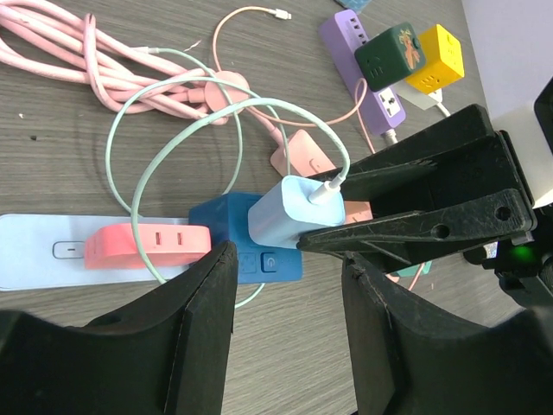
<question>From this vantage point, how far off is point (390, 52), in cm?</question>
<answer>41.6 centimetres</answer>
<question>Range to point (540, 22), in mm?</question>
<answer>729 millimetres</answer>
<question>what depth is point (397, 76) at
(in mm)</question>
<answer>427 millimetres</answer>
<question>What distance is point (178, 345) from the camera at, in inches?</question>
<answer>2.9 inches</answer>
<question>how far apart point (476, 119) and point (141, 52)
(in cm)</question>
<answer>25.0 centimetres</answer>
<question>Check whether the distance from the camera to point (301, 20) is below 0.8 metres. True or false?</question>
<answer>true</answer>
